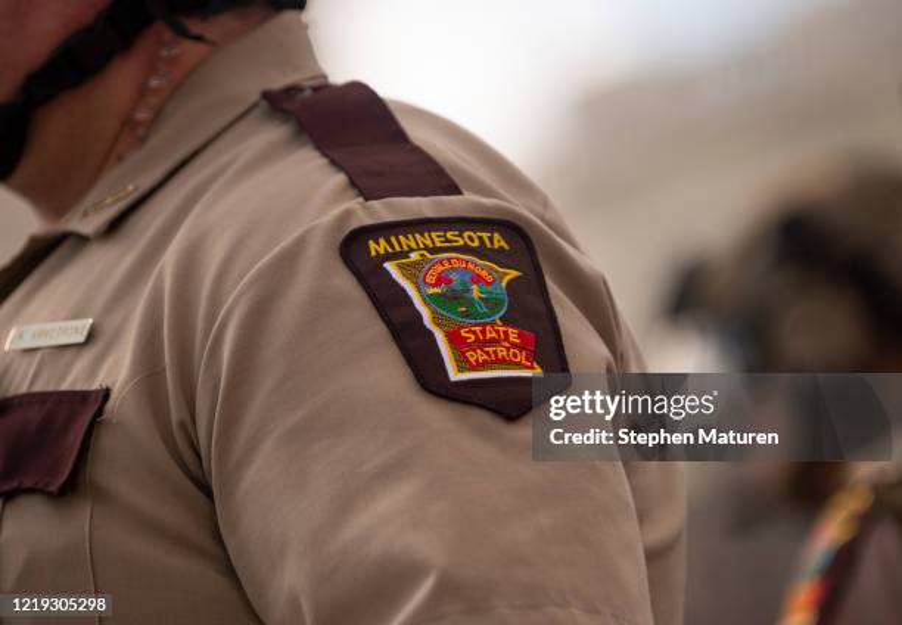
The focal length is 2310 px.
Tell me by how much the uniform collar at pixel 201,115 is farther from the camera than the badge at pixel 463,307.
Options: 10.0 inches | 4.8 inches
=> 10.0 inches
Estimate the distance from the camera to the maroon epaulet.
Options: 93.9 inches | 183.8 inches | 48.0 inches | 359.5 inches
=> 48.0 inches
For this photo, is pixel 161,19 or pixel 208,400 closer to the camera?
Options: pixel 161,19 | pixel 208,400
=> pixel 208,400
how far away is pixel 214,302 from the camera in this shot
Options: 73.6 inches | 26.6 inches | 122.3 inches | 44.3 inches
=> 44.3 inches
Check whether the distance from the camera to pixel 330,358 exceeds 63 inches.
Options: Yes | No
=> No
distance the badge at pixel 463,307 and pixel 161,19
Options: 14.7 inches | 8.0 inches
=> 14.7 inches
